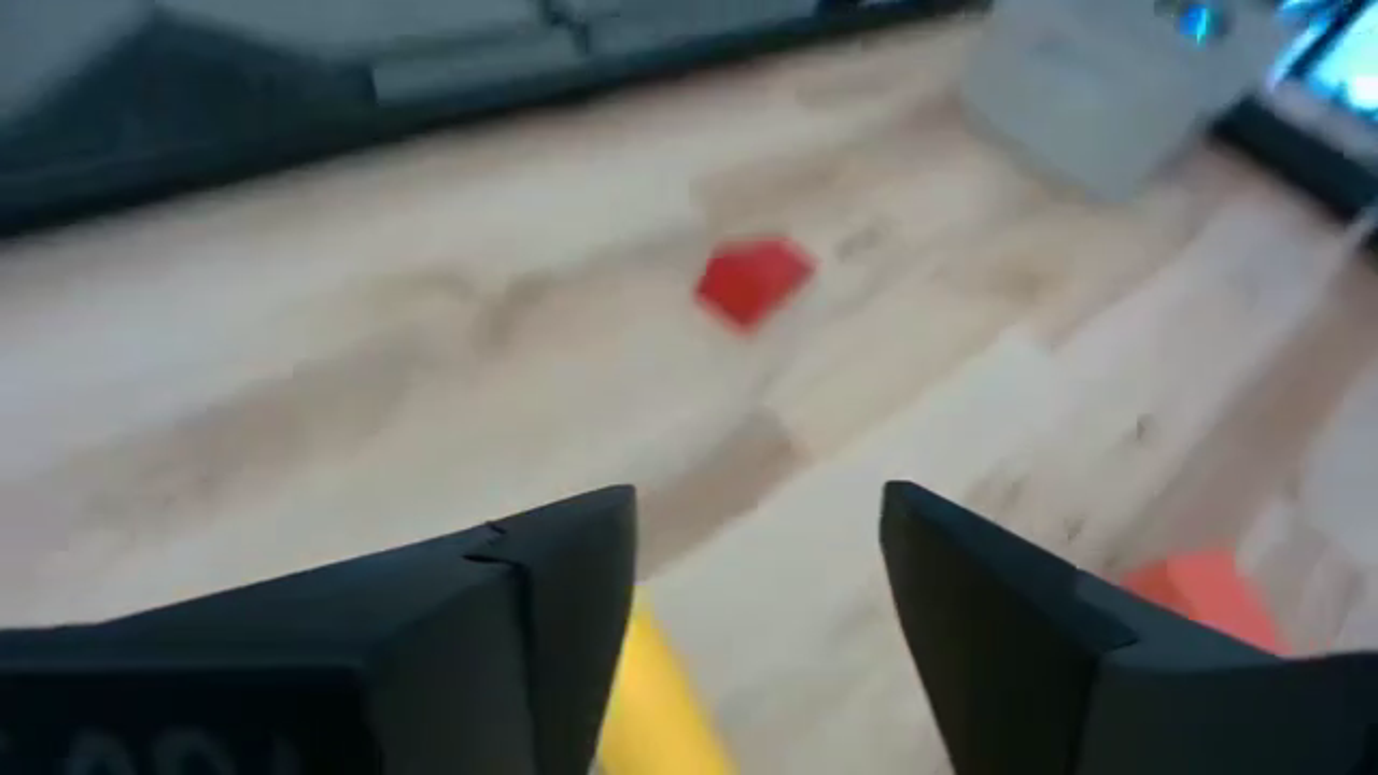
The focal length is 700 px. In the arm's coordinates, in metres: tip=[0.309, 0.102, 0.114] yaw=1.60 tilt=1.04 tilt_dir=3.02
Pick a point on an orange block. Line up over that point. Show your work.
Orange block: pixel (1193, 582)
Spot straight below the gripper: (646, 685)
Offset right in the picture ≈ 0.185 m
Offset up in the picture ≈ 0.044 m
Picture right, in the arm's axes = (cos(yaw), sin(yaw)) = (cos(1.60), sin(1.60)) = (-0.029, 1.000)
Picture up, in the arm's axes = (-sin(yaw), cos(yaw)) = (-1.000, -0.029)
Move = offset right * picture right + offset up * picture up = 0.185 * (-0.029, 1.000) + 0.044 * (-1.000, -0.029) = (-0.049, 0.184) m
Target = tip + move = (0.309, 0.102) + (-0.049, 0.184) = (0.260, 0.286) m
Length of the move = sqrt((-0.049)^2 + 0.184^2) = 0.190 m
Lined up before moving (within 0.02 m)? 0.190 >= 0.02, so no
